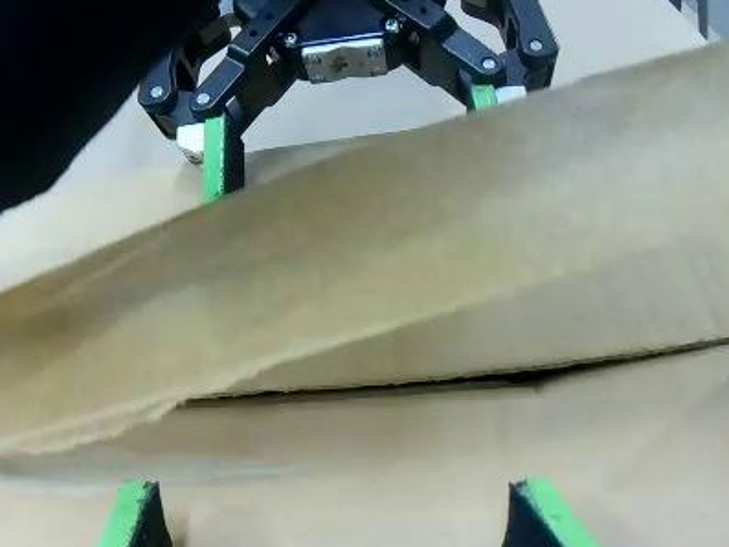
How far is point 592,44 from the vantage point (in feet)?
1.686

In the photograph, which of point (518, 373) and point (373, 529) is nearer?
point (373, 529)

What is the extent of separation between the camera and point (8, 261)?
410 millimetres

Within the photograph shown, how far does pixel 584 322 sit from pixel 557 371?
30mm

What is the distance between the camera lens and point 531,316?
0.317m

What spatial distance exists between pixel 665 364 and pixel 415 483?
5.12 inches

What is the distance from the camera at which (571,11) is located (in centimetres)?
56.3

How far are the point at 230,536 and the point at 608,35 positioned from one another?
0.492 metres

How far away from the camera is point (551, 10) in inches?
22.30

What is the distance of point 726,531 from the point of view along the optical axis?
227 mm

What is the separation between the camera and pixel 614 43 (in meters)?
0.513

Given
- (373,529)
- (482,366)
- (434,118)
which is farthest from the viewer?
(434,118)

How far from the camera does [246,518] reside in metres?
0.262

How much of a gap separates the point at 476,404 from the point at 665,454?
0.285 feet

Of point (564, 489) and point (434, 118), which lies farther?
point (434, 118)

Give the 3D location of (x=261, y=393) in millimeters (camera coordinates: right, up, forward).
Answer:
(-48, -56, 305)

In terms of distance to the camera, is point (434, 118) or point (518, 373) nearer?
point (518, 373)

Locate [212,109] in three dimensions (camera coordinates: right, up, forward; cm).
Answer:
(-5.4, 6.0, 23.0)

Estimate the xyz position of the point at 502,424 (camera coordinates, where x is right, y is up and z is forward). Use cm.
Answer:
(6.0, -6.5, 27.8)

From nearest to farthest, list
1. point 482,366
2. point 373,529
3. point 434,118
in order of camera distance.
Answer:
1. point 373,529
2. point 482,366
3. point 434,118

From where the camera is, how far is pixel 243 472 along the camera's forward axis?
10.88 inches

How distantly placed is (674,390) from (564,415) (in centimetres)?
5.5

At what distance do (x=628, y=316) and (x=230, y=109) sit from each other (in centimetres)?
20.9
